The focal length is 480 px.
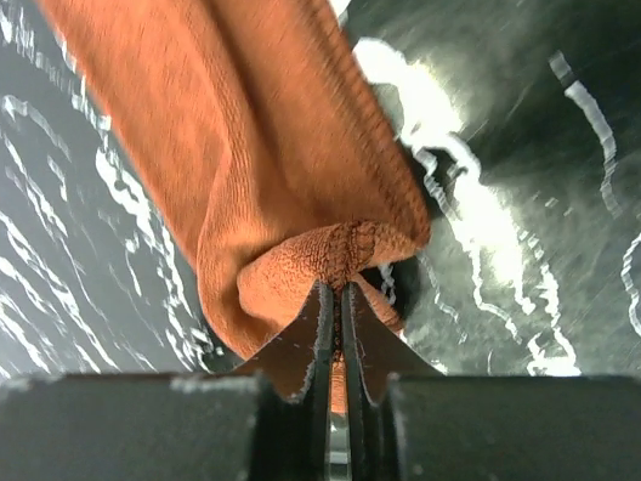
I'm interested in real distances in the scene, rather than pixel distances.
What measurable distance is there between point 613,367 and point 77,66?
0.913ft

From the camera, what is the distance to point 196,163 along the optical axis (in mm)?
210

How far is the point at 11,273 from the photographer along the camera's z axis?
0.416 metres

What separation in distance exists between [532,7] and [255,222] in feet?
0.399

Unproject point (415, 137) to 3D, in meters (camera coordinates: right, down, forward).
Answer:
(0.034, -0.037, 0.170)

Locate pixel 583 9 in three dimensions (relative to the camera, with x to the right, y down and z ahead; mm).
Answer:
(73, -64, 126)

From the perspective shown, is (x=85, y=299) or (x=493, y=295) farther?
(x=85, y=299)

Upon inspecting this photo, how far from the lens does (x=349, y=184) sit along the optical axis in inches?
6.98

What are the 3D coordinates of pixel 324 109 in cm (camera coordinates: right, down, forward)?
(0.2, -4.7, 17.0)

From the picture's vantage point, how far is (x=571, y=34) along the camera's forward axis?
0.130 meters

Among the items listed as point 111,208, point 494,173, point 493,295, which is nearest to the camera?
point 494,173

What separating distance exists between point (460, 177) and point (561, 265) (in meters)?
0.047

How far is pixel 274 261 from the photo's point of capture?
18.3cm

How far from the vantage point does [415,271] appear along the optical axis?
7.80 inches

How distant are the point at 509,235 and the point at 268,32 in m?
0.114

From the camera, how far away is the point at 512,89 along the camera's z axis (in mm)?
145

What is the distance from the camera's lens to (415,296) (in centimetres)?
20.5

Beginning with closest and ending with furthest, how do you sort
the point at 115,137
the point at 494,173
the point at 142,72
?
the point at 494,173
the point at 142,72
the point at 115,137

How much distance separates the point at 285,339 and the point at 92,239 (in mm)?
265

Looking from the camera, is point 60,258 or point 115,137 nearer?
point 115,137

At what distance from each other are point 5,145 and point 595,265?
0.347 metres

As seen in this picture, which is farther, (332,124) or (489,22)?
(332,124)

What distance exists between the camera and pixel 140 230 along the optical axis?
0.286 m
